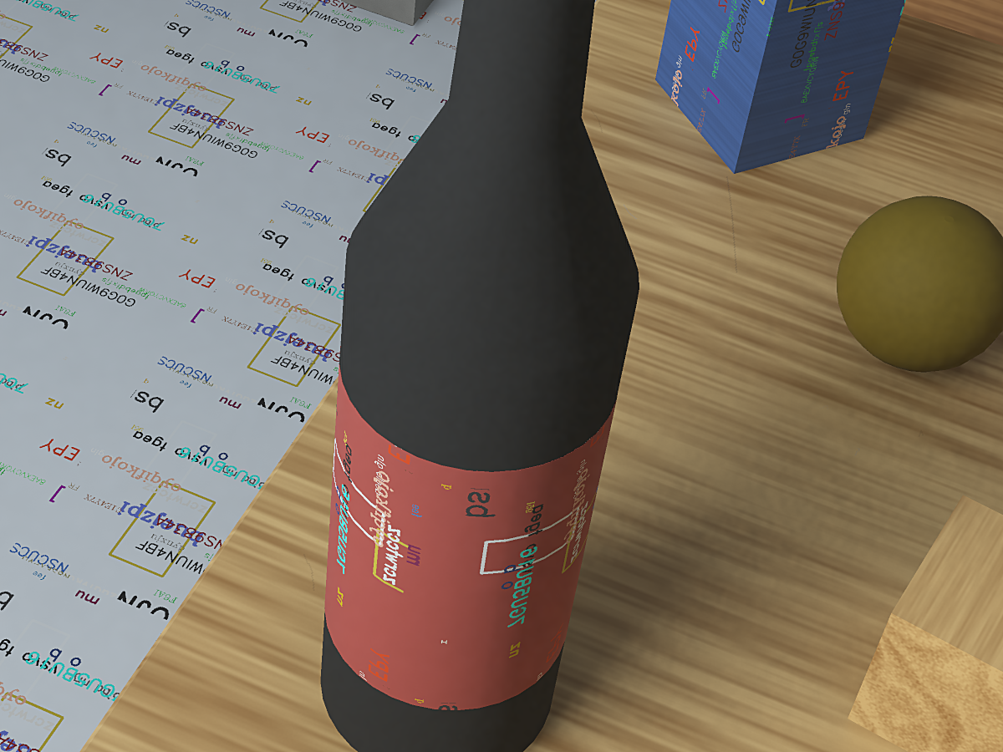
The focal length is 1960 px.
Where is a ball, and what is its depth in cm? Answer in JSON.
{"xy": [924, 284], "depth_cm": 71.1}
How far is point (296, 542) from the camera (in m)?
0.671
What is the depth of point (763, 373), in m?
0.749
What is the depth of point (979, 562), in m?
0.619
